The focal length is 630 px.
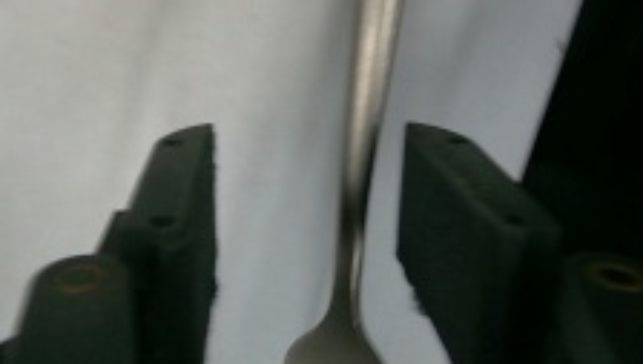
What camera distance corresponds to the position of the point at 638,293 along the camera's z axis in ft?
0.235

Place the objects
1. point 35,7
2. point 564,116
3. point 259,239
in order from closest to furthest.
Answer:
point 35,7 → point 259,239 → point 564,116

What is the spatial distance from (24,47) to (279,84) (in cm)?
7.3

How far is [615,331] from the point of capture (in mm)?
66

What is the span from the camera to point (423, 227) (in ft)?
0.327

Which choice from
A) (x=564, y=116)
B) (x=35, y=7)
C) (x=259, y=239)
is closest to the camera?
(x=35, y=7)

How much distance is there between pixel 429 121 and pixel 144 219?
0.133 meters

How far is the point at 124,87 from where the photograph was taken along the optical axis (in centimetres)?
17.2

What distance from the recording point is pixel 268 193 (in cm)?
18.6

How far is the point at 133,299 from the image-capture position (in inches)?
2.81

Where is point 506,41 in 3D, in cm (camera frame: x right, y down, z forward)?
(5.8, -4.5, 20.0)

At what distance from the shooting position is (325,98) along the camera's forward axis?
0.614 ft

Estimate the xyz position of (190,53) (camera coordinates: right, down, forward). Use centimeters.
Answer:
(-3.8, -3.7, 17.6)

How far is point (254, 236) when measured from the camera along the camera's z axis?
0.186 metres

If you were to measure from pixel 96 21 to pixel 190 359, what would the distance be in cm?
12.2

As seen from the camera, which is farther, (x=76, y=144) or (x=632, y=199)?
(x=632, y=199)

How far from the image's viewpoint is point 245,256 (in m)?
0.186

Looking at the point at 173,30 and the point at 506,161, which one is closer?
the point at 173,30

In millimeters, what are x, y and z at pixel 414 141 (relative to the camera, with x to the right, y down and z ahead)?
(15, -7, 102)

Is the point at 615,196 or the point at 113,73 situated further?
the point at 615,196

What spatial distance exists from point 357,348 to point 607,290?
0.056 meters

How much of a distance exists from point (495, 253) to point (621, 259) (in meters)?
0.014
